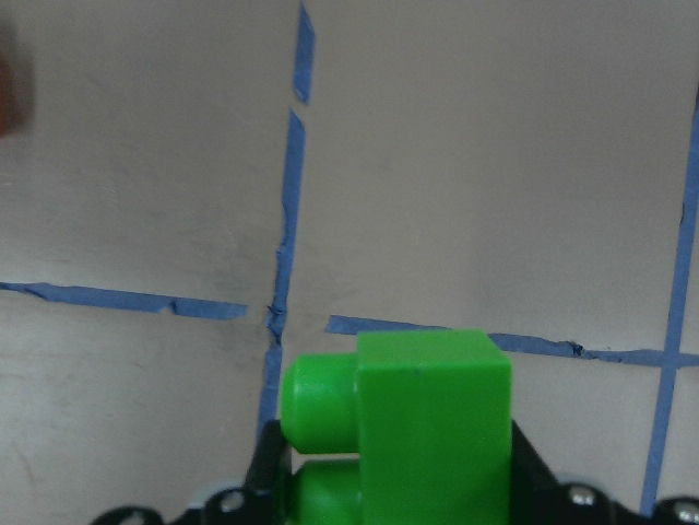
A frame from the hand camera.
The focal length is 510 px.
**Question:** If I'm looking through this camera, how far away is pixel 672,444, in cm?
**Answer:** 31.4 cm.

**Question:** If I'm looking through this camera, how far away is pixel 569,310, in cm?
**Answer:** 30.3 cm.

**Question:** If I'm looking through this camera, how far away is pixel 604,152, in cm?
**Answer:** 29.8 cm.

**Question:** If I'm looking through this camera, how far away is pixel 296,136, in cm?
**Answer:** 28.2 cm.

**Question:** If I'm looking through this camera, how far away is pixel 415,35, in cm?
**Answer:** 28.3 cm.

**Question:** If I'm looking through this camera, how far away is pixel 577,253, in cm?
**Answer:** 30.1 cm.

